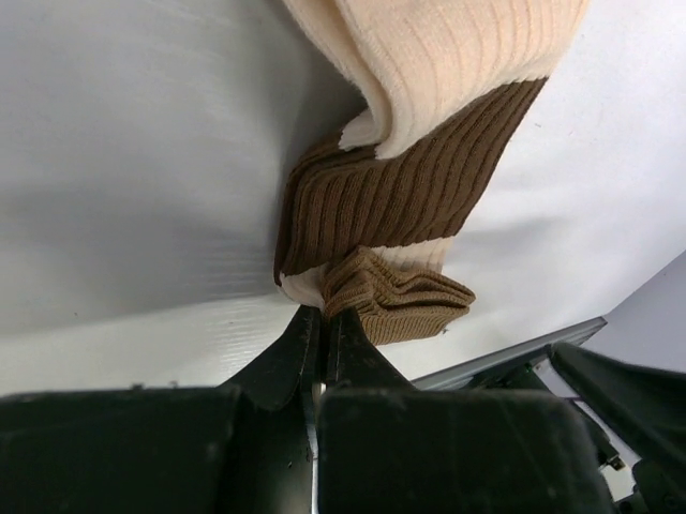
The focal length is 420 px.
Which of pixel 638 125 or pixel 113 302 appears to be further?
pixel 638 125

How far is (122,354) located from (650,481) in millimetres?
204

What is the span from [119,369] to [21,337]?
0.04 meters

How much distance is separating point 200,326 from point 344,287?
51 mm

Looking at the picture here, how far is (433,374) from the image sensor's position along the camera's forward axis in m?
0.37

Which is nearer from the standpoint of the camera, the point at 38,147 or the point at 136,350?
the point at 38,147

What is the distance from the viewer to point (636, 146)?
21.9 centimetres

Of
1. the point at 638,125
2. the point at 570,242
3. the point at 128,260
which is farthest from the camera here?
the point at 570,242

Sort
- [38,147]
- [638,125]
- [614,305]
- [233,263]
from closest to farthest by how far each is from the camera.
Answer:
[38,147] → [233,263] → [638,125] → [614,305]

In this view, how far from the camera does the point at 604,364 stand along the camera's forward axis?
0.444 ft

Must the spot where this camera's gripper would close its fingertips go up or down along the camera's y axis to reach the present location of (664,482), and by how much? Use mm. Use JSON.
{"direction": "down", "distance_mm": 70}

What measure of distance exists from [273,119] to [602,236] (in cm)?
30.5

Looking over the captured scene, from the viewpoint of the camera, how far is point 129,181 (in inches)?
3.51

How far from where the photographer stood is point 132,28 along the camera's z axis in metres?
0.07

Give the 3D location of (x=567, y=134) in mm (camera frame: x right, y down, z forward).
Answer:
(91, -53, 171)

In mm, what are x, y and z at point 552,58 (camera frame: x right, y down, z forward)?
(53, -53, 107)

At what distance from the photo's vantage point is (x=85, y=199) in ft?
0.29

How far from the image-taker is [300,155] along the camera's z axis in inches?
4.22

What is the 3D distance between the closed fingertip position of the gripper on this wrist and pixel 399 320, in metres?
0.03

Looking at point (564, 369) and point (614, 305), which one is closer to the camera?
point (564, 369)

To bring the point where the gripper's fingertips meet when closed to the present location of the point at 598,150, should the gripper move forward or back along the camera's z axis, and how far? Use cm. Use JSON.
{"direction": "forward", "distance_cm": 4.9}

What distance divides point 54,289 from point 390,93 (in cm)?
9.0

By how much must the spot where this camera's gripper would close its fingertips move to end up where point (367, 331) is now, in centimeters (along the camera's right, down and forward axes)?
(1.3, 0.8, 0.1)

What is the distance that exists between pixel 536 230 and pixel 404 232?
134 mm

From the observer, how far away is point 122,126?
0.263ft

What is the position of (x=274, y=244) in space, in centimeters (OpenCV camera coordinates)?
(-2.2, -0.6, 13.0)

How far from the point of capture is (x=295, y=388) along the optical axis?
0.244 feet
